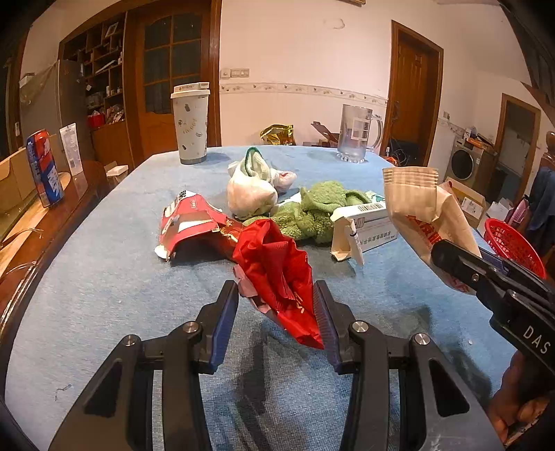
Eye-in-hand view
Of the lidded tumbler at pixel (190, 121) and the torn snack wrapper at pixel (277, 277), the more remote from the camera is the lidded tumbler.
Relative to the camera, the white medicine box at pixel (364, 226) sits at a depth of 20.4 centimetres.
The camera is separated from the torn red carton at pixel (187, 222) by 19.3 centimetres.
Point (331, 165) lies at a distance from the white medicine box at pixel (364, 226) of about 30.5 centimetres.
